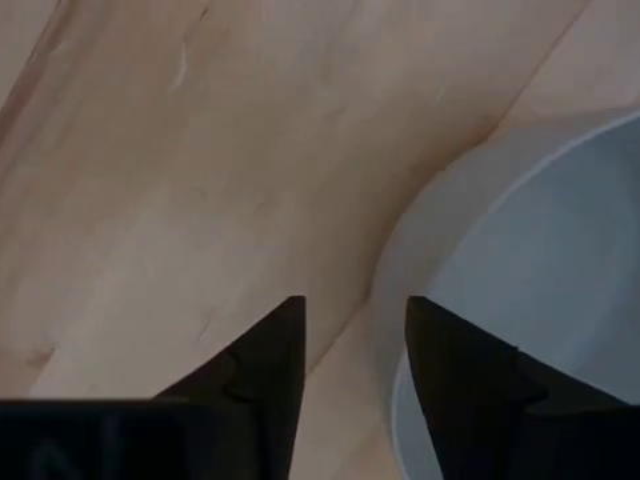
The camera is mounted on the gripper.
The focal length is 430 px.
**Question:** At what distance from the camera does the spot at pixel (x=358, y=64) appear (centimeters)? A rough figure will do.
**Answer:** 14 centimeters

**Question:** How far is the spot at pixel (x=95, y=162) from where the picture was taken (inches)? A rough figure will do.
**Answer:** 5 inches

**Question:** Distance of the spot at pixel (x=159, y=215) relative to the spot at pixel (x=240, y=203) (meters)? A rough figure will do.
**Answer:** 0.03 meters

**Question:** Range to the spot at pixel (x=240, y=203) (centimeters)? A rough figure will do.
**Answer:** 15 centimeters

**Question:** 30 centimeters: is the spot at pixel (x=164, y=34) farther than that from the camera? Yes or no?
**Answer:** no

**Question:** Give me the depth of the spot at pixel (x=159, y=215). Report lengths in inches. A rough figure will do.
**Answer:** 6 inches

